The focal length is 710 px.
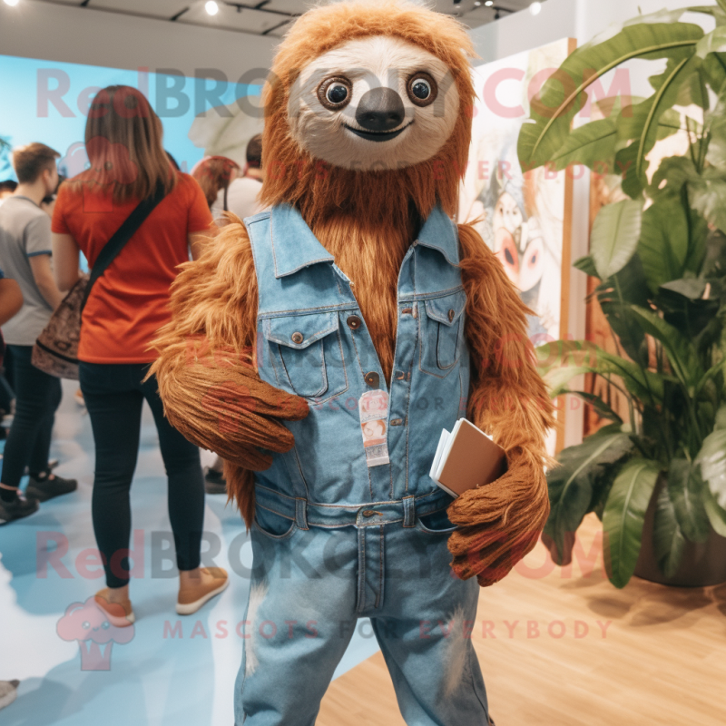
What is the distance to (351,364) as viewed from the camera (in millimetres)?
980

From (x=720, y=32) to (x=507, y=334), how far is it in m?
1.08

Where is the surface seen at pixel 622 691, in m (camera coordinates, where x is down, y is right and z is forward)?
(0.81, 0.64, 1.75)

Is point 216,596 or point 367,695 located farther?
point 216,596

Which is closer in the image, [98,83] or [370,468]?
[370,468]

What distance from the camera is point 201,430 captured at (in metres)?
0.94

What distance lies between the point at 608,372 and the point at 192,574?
1390 mm

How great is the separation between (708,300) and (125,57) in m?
2.10

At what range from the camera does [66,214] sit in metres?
1.80

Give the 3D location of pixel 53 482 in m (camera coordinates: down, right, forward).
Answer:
(0.50, -1.30, 2.96)

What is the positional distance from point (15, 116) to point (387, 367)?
87.3 inches

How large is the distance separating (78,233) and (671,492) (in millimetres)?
1807

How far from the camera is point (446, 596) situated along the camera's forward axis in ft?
3.45

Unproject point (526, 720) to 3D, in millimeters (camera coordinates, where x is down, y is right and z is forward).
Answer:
(829, 380, 1638)

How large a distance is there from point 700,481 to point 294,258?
1.56 m

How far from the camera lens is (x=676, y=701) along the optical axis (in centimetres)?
171

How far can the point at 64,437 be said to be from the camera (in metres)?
3.70

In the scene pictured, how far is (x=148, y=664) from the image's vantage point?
1.79 m

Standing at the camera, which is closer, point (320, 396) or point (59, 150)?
point (320, 396)

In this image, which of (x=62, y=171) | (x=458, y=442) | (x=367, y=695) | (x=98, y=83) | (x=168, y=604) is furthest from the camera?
(x=62, y=171)

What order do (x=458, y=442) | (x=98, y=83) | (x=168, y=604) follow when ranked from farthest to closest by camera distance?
(x=98, y=83) > (x=168, y=604) > (x=458, y=442)

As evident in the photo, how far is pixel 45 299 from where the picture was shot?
2.44 m

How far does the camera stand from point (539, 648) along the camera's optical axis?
1.93 m
